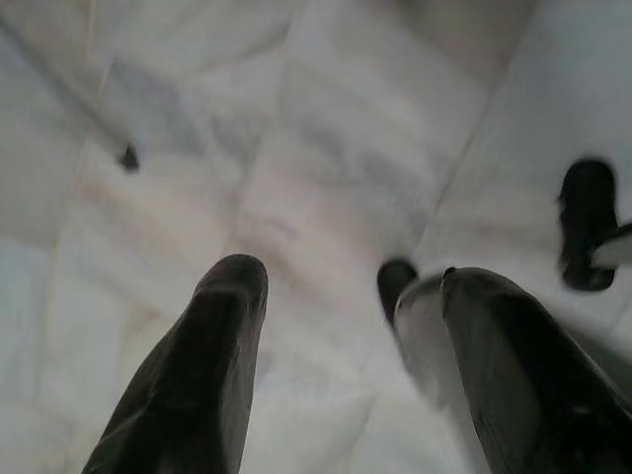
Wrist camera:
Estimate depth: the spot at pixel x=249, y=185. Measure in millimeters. 626 mm
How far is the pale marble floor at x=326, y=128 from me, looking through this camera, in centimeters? 60.7 cm
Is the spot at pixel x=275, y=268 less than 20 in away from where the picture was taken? no
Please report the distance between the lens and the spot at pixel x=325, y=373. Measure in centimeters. 65.0 cm
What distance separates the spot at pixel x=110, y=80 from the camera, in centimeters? 62.3 cm
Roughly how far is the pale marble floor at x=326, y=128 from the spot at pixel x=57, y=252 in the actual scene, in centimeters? 48.6 cm
